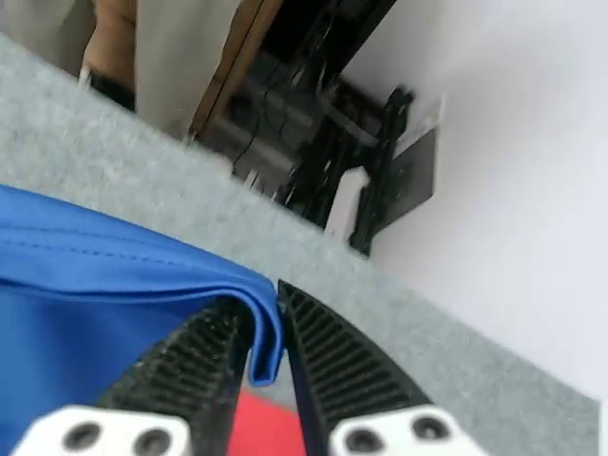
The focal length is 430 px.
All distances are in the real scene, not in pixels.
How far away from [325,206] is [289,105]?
326 mm

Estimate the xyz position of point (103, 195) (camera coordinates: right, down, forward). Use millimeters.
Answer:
(-155, -21, 344)

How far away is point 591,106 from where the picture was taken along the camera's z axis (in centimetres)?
61.7

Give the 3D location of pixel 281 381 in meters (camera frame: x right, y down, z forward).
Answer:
(-0.013, 0.119, 0.323)

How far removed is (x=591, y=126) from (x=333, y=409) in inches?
26.61

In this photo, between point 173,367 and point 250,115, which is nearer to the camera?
point 173,367

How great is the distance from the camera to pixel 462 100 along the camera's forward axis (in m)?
0.920

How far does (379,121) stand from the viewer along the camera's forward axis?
1.100 m

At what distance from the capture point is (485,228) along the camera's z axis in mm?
697

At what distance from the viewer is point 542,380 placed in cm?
44.8

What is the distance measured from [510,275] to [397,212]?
0.331m

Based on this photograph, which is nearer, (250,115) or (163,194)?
(163,194)

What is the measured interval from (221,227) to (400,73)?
2.826ft

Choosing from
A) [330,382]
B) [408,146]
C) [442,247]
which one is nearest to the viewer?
[330,382]

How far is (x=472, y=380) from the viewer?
412 mm

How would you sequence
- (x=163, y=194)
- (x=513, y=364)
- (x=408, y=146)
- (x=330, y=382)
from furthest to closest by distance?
(x=408, y=146) > (x=513, y=364) > (x=163, y=194) > (x=330, y=382)

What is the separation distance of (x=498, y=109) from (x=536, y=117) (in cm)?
10.1

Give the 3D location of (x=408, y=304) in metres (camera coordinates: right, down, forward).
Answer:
(0.107, 0.080, 0.419)

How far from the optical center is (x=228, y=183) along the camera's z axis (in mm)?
394

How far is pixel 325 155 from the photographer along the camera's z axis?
1073 millimetres

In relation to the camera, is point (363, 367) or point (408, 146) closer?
point (363, 367)

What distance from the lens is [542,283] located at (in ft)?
1.866

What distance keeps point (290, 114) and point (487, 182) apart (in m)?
0.586
